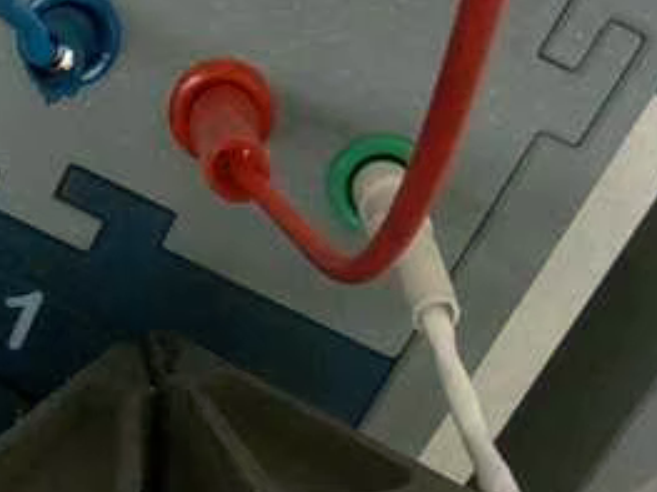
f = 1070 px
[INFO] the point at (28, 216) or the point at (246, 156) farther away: point at (28, 216)
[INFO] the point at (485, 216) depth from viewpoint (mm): 151
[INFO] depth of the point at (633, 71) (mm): 147
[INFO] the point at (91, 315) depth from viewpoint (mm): 148
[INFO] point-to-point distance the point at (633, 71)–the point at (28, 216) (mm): 81
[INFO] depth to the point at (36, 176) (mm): 141
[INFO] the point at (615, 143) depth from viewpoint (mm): 149
